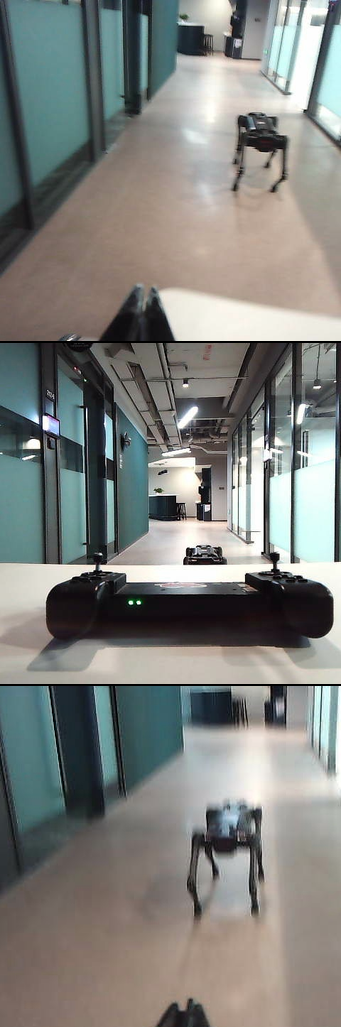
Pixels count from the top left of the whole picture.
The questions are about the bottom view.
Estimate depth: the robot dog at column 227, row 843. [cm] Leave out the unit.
205.3
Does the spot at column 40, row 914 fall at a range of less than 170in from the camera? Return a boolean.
True
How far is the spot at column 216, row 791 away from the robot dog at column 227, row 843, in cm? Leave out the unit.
244.6
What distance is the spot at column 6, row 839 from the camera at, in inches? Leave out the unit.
103.5
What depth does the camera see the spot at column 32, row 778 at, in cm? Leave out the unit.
291.8
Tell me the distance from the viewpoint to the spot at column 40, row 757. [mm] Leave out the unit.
3005
